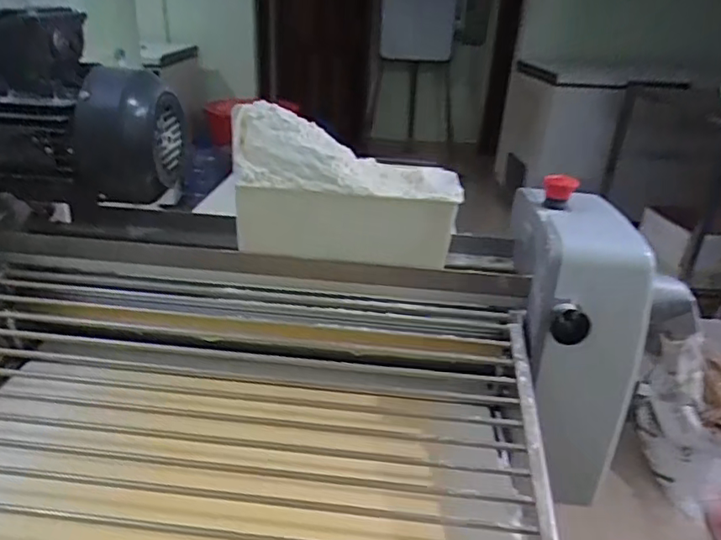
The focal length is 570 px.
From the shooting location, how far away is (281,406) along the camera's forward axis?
547 mm

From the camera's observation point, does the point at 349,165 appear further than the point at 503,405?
Yes

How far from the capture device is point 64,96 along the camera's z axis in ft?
2.070

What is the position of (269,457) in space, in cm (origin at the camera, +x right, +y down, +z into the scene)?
(-8.3, 17.1, 50.9)

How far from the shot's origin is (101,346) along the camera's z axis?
1.982 feet

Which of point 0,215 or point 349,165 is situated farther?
point 0,215

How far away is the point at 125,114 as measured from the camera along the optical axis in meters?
0.657

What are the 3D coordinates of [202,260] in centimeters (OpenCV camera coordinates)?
(-19.3, -1.0, 69.1)

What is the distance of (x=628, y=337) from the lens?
2.337 feet

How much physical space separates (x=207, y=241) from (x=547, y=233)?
432mm

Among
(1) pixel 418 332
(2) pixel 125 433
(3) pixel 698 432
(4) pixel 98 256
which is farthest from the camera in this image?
(3) pixel 698 432

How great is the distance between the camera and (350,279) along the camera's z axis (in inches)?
27.09

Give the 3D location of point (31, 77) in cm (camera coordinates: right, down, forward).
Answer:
(-36.2, -21.0, 63.3)

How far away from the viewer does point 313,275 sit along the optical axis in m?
0.690

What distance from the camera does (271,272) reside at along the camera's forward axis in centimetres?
69.4

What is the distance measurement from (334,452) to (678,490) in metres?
1.768

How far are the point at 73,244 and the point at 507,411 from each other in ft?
1.895

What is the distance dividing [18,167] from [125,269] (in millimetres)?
161

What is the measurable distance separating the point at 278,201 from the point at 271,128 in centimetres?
8.4

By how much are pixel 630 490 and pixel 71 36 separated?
6.462 ft

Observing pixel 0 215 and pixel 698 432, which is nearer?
pixel 0 215

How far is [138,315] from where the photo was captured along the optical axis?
25.81 inches

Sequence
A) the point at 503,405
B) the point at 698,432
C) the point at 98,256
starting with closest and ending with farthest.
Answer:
the point at 503,405 → the point at 98,256 → the point at 698,432
